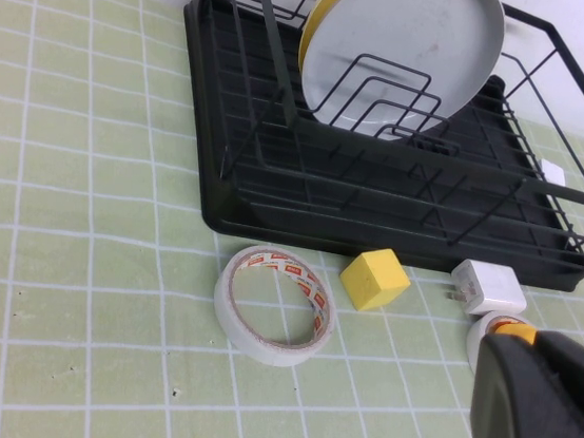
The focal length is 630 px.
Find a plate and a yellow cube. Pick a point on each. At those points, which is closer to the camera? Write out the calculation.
Plate: at (427, 17), depth ≈ 59.6 cm
Yellow cube: at (373, 279), depth ≈ 51.3 cm
Comparison: 51.3 < 59.6
Closer: yellow cube
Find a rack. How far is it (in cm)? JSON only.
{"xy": [455, 191], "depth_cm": 67.7}
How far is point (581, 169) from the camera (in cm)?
81.1
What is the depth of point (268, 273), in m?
0.511
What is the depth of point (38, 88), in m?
0.530
